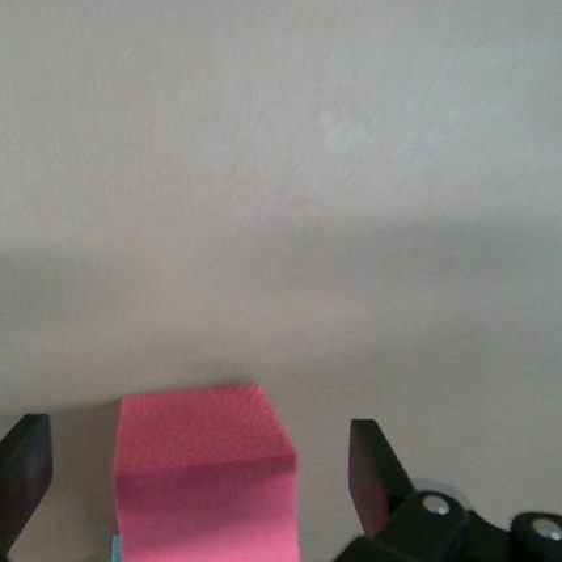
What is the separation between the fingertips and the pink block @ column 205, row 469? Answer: Approx. 0.9cm
